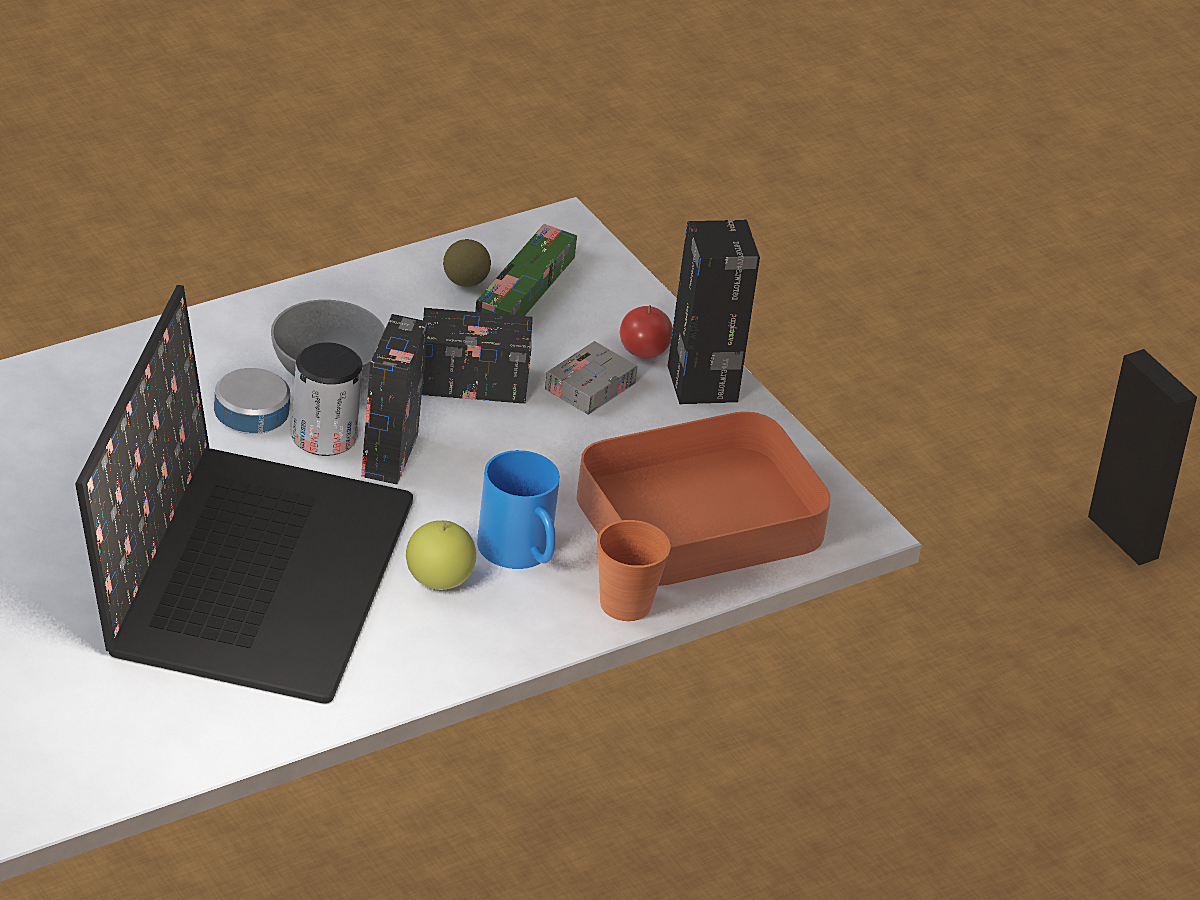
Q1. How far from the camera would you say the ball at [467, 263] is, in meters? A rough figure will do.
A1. Around 4.9 metres.

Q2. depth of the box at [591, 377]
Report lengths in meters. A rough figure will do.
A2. 4.8 metres, roughly.

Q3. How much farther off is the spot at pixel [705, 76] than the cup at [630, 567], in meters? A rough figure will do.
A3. That's about 2.5 metres.

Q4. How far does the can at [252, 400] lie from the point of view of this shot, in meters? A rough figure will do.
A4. It's roughly 4.7 metres from the lens.

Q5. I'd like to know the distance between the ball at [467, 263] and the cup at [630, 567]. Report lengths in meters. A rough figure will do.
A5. Approximately 0.6 metres.

